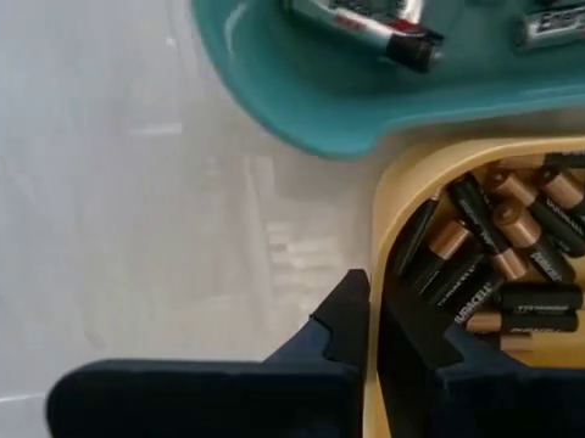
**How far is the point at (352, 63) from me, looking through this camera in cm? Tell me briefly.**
11.0 cm, roughly.

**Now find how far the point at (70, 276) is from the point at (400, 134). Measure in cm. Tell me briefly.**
Close to 12.9 cm.

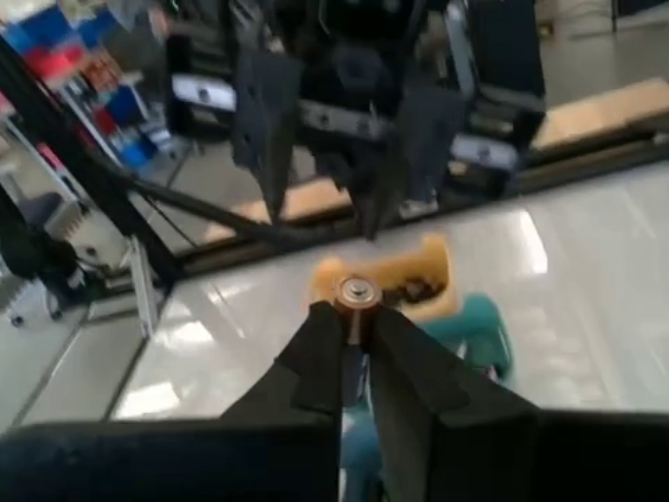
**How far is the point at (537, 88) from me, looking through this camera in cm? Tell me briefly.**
228.8 cm, roughly.

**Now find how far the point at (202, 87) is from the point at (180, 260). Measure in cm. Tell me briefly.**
Close to 59.3 cm.

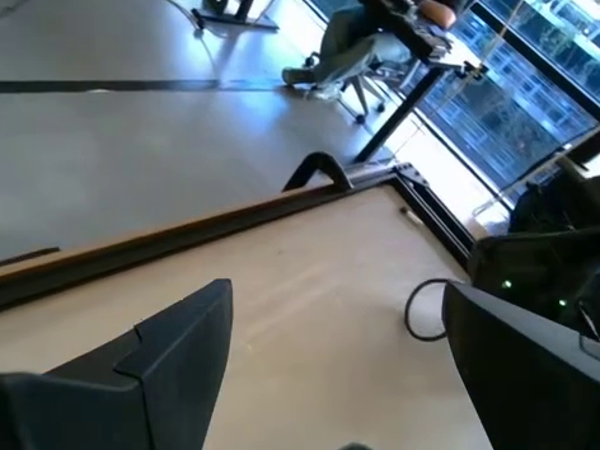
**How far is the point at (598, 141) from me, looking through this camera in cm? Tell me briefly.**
88.9 cm, roughly.

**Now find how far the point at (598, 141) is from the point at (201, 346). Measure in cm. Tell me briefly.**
Close to 105.8 cm.

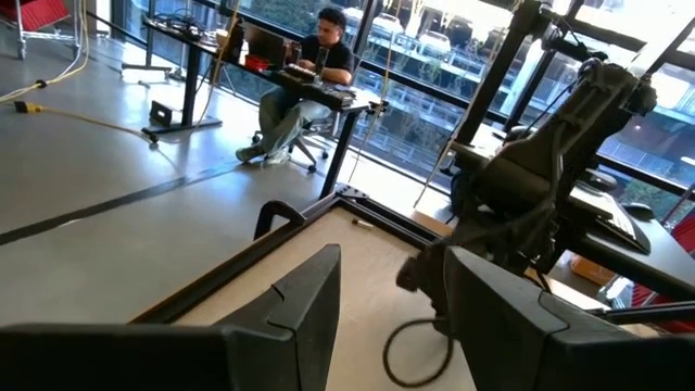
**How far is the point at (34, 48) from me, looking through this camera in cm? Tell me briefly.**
330.5 cm, roughly.

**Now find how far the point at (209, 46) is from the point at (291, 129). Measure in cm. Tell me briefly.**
Close to 74.3 cm.

